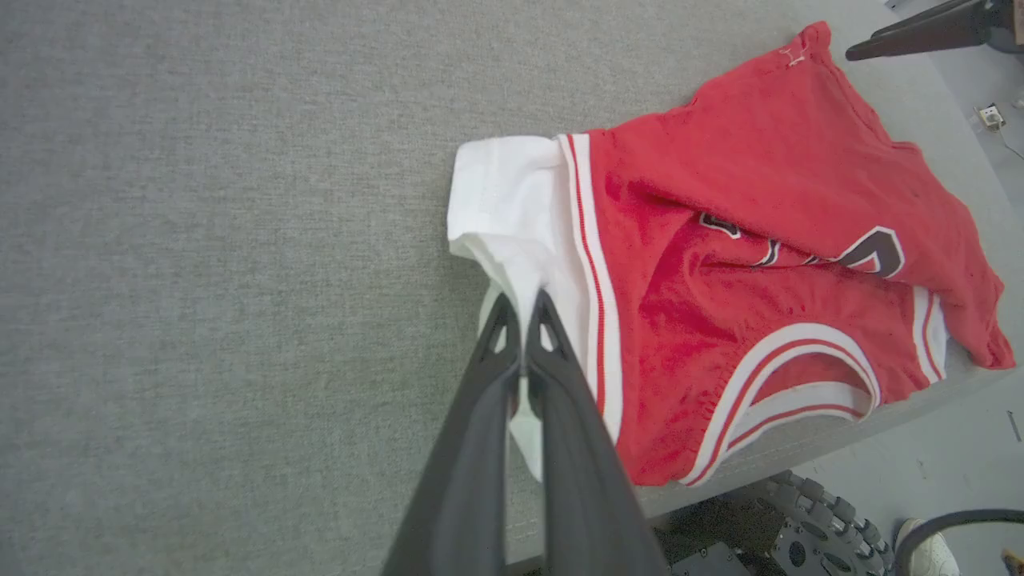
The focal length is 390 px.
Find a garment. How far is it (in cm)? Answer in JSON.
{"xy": [745, 237], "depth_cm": 20.0}
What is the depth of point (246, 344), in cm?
13.6
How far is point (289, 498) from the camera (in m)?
0.134
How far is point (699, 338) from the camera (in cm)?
19.3
